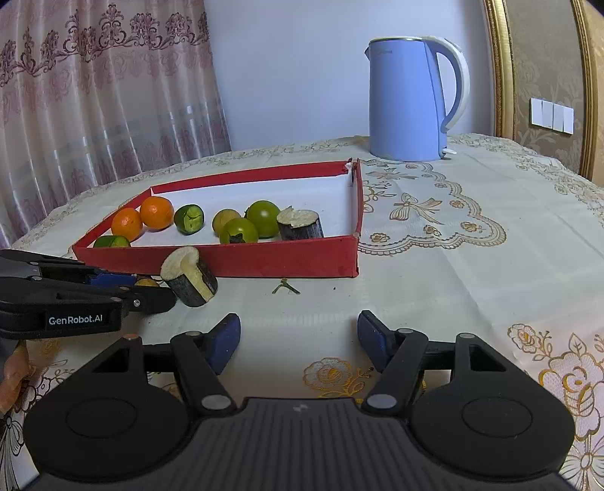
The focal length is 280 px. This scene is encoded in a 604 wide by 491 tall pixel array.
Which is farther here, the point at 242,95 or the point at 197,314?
the point at 242,95

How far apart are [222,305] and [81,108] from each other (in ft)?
3.502

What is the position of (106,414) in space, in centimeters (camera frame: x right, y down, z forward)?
(-4.2, 3.6, 4.3)

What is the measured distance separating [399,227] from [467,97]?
12.31 inches

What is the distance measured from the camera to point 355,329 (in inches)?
6.50

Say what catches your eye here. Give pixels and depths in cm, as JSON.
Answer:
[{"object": "cream floral-patterned tablecloth", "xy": [471, 272], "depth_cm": 19.0}]

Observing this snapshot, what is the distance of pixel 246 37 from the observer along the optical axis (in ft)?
3.318

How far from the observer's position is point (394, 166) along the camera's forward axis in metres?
0.429

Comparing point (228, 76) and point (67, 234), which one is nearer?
point (67, 234)

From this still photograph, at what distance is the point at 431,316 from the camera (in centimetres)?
16.1

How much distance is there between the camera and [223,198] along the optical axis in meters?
0.382

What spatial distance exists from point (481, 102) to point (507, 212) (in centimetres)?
79.4

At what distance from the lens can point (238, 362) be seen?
0.153 meters

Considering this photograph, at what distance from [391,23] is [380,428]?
1171 mm

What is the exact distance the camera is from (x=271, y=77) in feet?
3.586

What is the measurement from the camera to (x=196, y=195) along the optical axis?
395 millimetres

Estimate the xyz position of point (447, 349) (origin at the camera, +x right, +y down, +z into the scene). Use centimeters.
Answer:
(5.0, 3.3, 8.2)

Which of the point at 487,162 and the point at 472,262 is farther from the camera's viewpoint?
the point at 487,162
